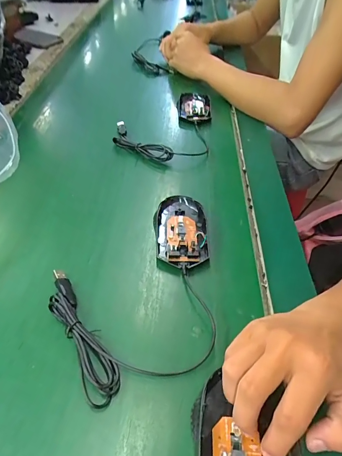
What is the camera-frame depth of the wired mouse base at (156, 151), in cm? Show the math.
Edge pixels: (112, 139), (211, 119)
Actual size across the line of sight ≈ 18.1 cm
Size in the image = √((211 - 112)² + (139 - 119)²) = 101 px
Focal length ≈ 310 px
Distance = focal length · actual size / size in the image = 310 · 18.1 / 101 = 55.6 cm
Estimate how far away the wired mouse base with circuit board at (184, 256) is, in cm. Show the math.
Edge pixels: (49, 310), (207, 243)
Actual size across the line of sight ≈ 18.1 cm
Size in the image = √((207 - 49)² + (310 - 243)²) = 172 px
Distance = focal length · actual size / size in the image = 310 · 18.1 / 172 = 32.6 cm
